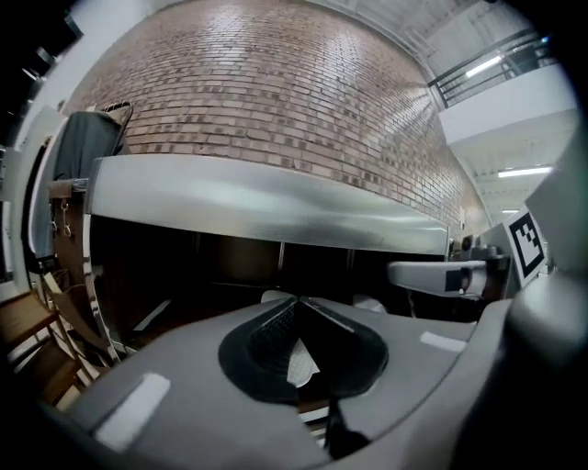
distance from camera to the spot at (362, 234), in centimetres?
Around 16.7 cm.

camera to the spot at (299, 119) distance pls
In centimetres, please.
66.9 cm.

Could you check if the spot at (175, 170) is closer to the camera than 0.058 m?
no

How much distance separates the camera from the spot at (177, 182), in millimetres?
113 mm, roughly.

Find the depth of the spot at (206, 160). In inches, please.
4.7 in, roughly.

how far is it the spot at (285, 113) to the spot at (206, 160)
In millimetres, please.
806 mm or so.

